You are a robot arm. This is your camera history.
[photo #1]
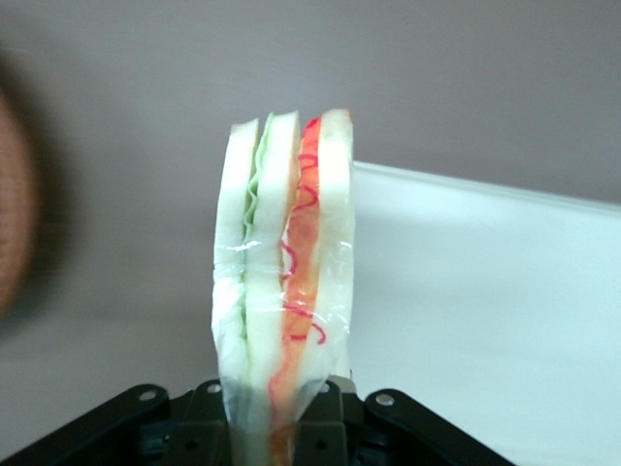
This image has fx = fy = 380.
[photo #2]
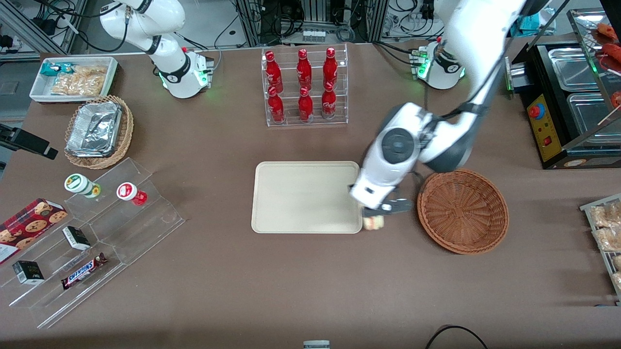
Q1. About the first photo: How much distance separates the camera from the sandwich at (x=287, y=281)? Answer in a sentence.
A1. The distance between the lens and the sandwich at (x=287, y=281) is 121mm.

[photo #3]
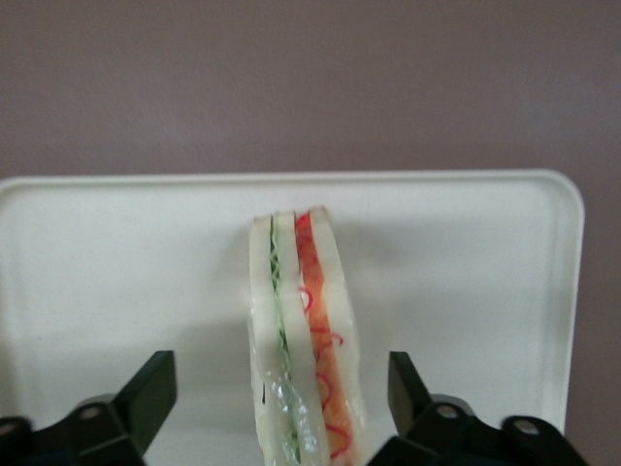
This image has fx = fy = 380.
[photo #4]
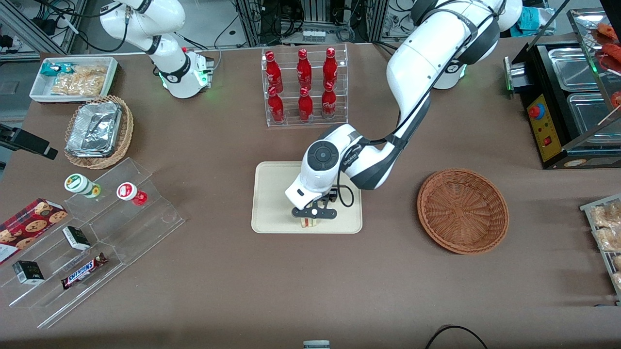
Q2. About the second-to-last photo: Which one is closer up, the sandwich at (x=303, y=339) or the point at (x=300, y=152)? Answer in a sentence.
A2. Checking the sandwich at (x=303, y=339) against the point at (x=300, y=152), the one with less depth is the sandwich at (x=303, y=339).

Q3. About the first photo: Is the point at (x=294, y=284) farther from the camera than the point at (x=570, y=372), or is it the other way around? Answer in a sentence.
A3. Of the point at (x=294, y=284) and the point at (x=570, y=372), the one with the larger depth is the point at (x=570, y=372).

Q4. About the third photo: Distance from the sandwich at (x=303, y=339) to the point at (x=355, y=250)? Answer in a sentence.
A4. From the point at (x=355, y=250) to the sandwich at (x=303, y=339) it is 85mm.

